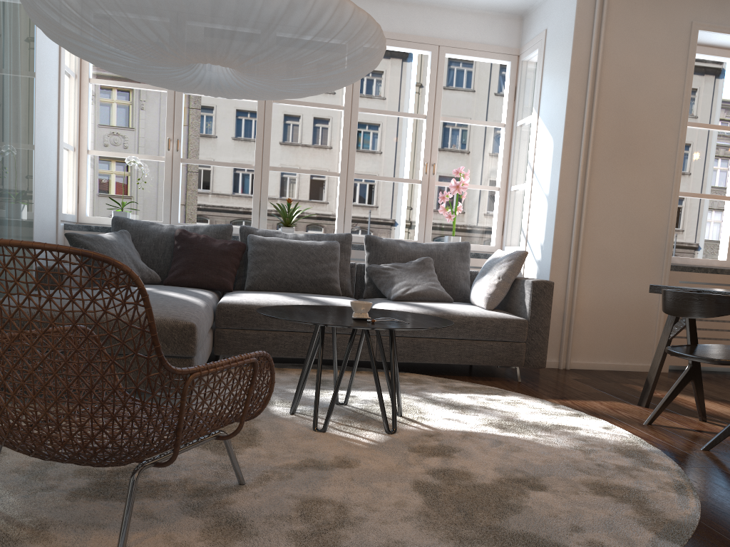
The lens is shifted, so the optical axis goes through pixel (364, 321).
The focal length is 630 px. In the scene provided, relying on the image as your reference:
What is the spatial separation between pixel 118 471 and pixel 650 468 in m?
1.90

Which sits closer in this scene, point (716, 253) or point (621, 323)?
point (621, 323)

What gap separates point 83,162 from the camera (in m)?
4.81

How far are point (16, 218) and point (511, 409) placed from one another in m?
2.98

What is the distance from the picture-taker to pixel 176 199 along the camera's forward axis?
4958 millimetres

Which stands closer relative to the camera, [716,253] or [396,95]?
[716,253]

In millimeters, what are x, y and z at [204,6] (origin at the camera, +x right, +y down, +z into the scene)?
(-534, -1046, 2093)

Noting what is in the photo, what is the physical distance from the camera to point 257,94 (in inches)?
116

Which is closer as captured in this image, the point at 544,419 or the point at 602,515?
the point at 602,515

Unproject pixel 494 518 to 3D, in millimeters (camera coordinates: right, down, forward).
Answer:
(375, 573, 1828)

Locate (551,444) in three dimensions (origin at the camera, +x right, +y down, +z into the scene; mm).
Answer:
(767, 510, 2593)

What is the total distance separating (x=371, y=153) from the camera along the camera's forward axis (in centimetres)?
5735

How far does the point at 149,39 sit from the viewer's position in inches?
90.3

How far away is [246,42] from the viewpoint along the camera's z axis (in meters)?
2.28

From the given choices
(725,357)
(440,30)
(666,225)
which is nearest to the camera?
(725,357)

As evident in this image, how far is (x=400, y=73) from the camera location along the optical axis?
56155mm

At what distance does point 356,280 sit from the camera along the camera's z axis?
4713 millimetres

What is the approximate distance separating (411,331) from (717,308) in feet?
5.49

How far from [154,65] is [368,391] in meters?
1.85

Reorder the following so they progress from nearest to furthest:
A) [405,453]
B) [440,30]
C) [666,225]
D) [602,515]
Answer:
1. [602,515]
2. [405,453]
3. [666,225]
4. [440,30]

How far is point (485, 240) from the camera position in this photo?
5360 cm

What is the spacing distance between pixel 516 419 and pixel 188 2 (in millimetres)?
2186

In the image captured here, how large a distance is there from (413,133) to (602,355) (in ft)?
172
